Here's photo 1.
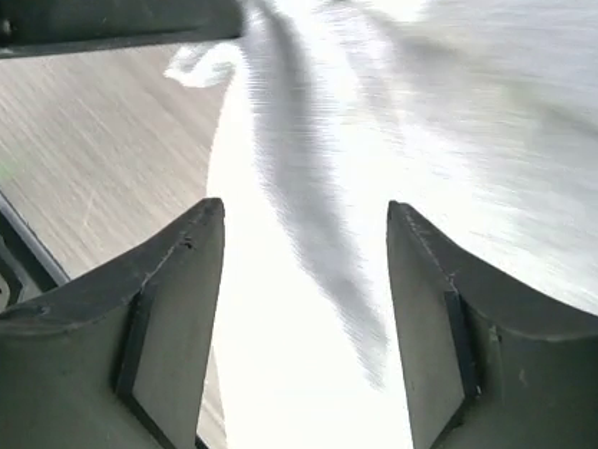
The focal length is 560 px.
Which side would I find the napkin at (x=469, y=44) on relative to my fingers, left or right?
right
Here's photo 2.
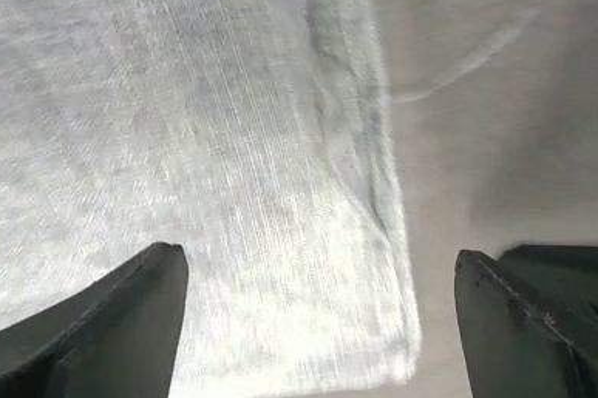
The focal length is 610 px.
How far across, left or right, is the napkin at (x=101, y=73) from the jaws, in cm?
left: 6.1 centimeters
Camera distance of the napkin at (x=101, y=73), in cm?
roughly 16.9 centimeters
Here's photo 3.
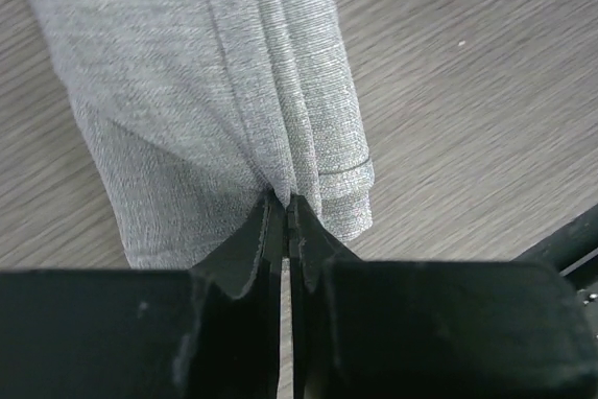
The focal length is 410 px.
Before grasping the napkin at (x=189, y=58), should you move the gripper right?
no
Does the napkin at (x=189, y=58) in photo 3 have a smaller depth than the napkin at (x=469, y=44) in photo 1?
yes
